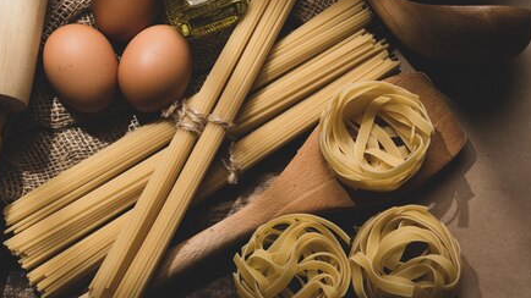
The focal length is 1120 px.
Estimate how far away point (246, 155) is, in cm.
68.2
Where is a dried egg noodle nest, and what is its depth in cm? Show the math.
Position in the image: (375, 136)
Edges: (319, 137), (432, 133)
Apparent size = sqrt((432 - 319)^2 + (137 - 133)^2) = 113 px
Actual size ≈ 6.8 cm
Distance = focal length * actual size / apparent size = 1120 * 6.8 / 113 = 67.4 cm
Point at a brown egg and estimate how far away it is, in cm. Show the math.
Position in the image: (81, 67)
Edges: (63, 27), (100, 110)
Apparent size = sqrt((100 - 63)^2 + (110 - 27)^2) = 91 px
Actual size ≈ 5.3 cm
Distance = focal length * actual size / apparent size = 1120 * 5.3 / 91 = 65.2 cm
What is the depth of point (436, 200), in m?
0.692
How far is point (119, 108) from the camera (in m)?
0.685
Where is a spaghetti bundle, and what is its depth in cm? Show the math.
Position in the image: (137, 174)
Edges: (12, 250), (372, 38)
Apparent size = sqrt((372 - 12)^2 + (250 - 38)^2) = 418 px
Actual size ≈ 25.0 cm
Distance = focal length * actual size / apparent size = 1120 * 25.0 / 418 = 67.0 cm
